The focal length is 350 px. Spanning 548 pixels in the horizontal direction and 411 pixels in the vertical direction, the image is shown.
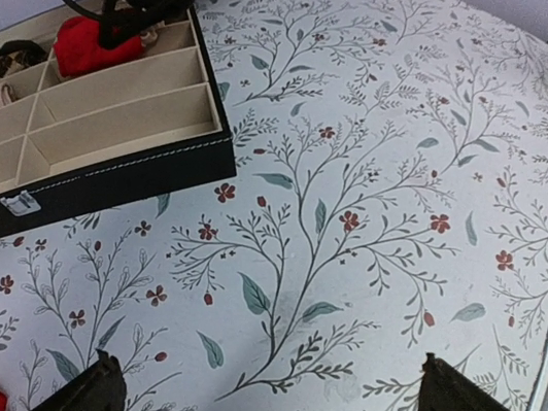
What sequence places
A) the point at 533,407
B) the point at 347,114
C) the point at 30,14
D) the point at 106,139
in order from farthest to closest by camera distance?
the point at 30,14 > the point at 347,114 > the point at 106,139 > the point at 533,407

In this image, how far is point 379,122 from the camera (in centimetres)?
30.9

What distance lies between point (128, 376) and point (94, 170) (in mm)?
141

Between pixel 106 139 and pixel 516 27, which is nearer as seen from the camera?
pixel 106 139

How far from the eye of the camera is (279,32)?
392mm

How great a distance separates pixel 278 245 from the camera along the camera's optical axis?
9.60 inches

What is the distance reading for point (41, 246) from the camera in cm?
24.0

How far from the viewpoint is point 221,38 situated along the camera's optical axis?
387 mm

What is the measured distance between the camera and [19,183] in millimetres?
219

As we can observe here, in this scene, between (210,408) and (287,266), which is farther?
(287,266)

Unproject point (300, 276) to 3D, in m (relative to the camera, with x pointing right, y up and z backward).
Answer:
(0.018, -0.047, -0.231)

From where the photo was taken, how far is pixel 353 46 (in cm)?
37.8

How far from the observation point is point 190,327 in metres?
0.212

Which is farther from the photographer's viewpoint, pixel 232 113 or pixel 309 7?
pixel 309 7

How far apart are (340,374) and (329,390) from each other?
12mm

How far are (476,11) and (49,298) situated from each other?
689 mm

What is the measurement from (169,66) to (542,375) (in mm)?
404

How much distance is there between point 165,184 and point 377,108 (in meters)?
0.207

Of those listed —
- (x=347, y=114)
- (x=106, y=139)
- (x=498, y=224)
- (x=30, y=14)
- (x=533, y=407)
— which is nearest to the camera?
(x=533, y=407)

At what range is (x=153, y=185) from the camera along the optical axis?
0.255 metres

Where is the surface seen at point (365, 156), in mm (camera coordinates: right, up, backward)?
(77, 42, -287)

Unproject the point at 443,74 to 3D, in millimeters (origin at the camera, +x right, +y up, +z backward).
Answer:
(196, 151, -355)
